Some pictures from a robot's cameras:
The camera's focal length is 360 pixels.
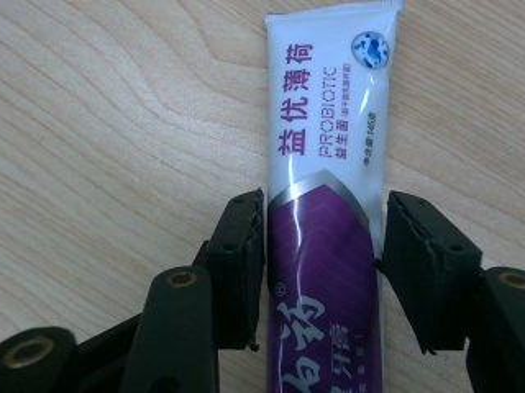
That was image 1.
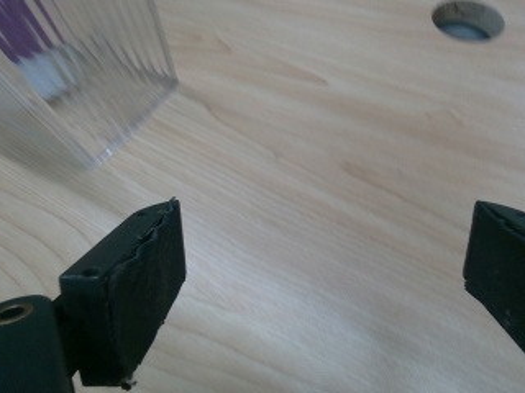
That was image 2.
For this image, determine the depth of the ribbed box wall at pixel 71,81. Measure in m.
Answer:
0.167m
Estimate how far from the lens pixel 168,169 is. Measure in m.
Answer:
0.199m
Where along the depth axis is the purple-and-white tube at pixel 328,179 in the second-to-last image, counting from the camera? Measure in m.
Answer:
0.098m
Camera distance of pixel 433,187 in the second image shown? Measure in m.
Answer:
0.177m
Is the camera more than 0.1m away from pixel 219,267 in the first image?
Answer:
No
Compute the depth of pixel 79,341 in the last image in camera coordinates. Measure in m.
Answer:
0.067m
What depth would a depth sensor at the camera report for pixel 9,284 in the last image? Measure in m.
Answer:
0.174m
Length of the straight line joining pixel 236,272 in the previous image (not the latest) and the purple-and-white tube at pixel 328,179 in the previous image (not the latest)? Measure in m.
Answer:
0.041m
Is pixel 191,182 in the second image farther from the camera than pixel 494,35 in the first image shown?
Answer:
Yes
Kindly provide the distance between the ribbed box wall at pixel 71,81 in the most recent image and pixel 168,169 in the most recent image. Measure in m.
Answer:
0.060m
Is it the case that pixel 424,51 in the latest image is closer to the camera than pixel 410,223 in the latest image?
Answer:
No
